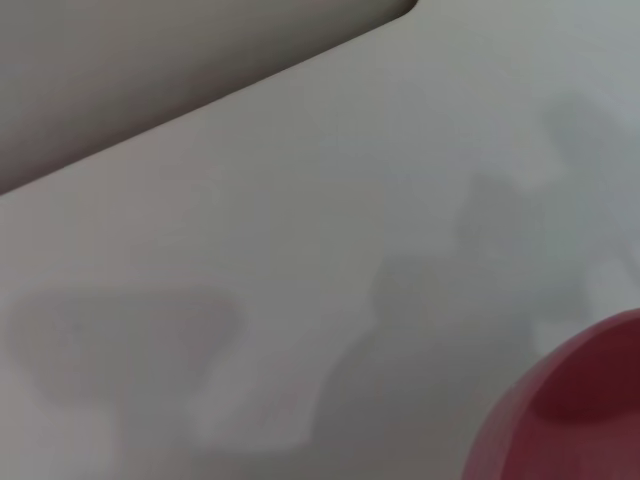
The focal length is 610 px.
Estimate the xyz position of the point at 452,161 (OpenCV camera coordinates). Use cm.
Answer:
(8.5, -5.0, 37.2)

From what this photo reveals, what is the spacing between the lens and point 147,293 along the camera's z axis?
11.85 inches

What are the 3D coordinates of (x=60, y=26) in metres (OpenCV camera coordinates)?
(-0.121, -0.103, 0.294)

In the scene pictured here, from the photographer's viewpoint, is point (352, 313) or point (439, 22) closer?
point (352, 313)

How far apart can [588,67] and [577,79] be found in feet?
0.056

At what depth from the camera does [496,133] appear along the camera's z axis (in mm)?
388

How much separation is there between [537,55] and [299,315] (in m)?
0.266

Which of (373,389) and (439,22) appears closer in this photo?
(373,389)

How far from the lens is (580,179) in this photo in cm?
37.9

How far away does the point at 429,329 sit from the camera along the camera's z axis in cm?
31.3

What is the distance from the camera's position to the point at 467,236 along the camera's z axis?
1.135 ft

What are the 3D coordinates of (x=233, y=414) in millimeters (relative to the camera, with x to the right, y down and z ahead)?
(-36, 78, 278)

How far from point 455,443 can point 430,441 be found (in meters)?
0.012

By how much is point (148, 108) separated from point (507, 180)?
0.223 m

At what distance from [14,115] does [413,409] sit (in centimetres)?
24.9

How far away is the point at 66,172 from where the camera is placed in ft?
1.081

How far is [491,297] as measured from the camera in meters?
0.328

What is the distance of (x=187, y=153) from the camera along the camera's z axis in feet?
1.138

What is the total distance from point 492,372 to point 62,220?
231mm

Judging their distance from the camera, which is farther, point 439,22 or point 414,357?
point 439,22

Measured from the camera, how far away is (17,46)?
11.29 inches
